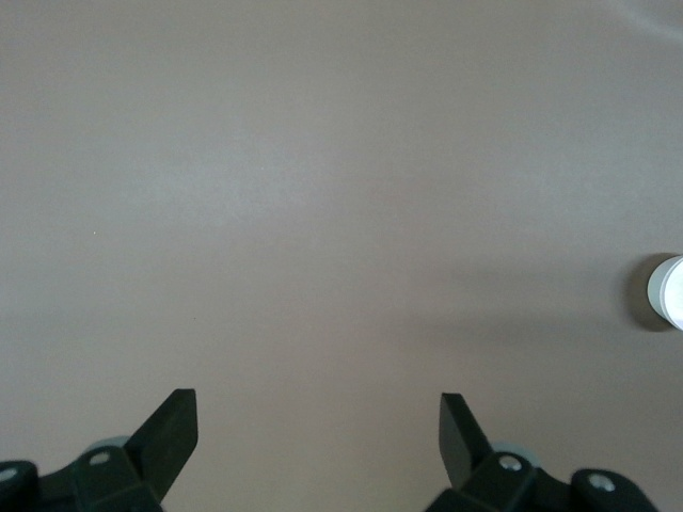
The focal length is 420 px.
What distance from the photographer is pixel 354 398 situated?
0.645 metres

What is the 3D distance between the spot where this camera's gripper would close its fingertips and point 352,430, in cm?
52.6

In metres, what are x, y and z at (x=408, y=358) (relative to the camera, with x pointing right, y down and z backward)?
(0.097, 0.151, -0.637)

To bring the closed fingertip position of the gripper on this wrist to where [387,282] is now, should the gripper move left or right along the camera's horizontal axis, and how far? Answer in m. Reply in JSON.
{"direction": "right", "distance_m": 0.076}

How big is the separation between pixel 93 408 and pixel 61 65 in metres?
0.539

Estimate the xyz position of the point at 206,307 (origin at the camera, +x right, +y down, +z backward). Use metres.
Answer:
(-0.216, 0.074, -0.645)

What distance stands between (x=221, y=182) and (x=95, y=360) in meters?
0.351

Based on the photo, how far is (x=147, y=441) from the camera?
117 millimetres

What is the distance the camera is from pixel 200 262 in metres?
0.640

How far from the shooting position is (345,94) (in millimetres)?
612

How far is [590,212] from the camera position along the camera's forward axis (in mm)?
610

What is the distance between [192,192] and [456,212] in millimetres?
401

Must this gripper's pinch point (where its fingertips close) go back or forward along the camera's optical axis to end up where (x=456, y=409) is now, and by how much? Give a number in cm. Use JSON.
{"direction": "back", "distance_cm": 2.9}

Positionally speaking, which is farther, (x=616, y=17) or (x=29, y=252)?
(x=29, y=252)

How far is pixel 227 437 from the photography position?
2.162 feet

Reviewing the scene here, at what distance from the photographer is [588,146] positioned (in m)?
0.603

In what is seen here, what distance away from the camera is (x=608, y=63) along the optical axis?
593 millimetres

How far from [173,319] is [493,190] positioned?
53.0 cm

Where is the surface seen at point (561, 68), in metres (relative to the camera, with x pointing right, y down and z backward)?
(0.316, -0.279, -0.597)

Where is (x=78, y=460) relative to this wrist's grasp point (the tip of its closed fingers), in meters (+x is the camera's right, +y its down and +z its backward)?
(-0.060, -0.009, 0.055)

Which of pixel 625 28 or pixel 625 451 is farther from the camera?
pixel 625 451

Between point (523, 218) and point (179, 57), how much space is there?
0.569 meters

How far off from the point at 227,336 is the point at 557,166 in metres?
0.562

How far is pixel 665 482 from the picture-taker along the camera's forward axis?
626mm
